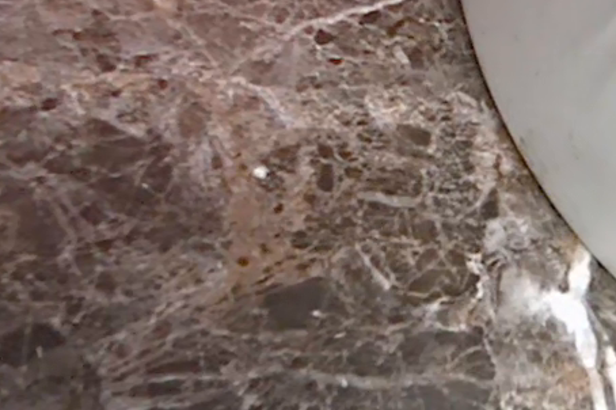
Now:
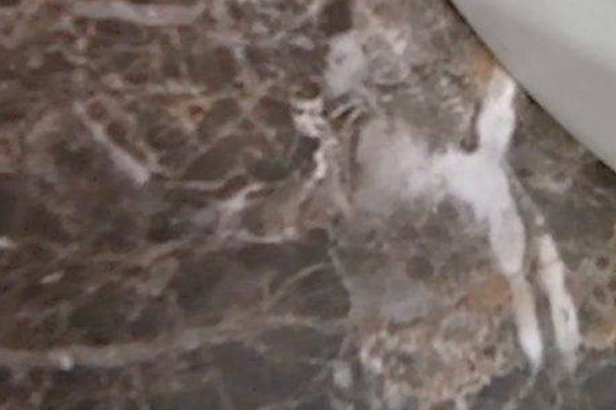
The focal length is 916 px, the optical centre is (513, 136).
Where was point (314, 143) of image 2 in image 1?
[476, 277]
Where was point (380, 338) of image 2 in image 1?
[512, 395]
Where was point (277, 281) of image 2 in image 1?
[455, 353]
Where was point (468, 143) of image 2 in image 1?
[563, 287]
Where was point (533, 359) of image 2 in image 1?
out of view
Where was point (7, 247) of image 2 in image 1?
[319, 316]
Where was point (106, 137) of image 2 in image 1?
[370, 263]
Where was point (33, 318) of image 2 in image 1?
[329, 356]
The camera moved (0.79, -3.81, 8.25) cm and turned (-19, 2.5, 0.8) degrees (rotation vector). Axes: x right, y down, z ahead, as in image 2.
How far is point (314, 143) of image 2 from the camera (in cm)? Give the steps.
Match in image 1: (476, 277)
Lens distortion: small, but non-square pixels can throw off triangulation
Estimated depth ≈ 11.4 cm
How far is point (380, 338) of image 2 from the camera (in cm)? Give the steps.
Match in image 1: (512, 395)
Lens distortion: small, but non-square pixels can throw off triangulation
Estimated depth ≈ 11.5 cm
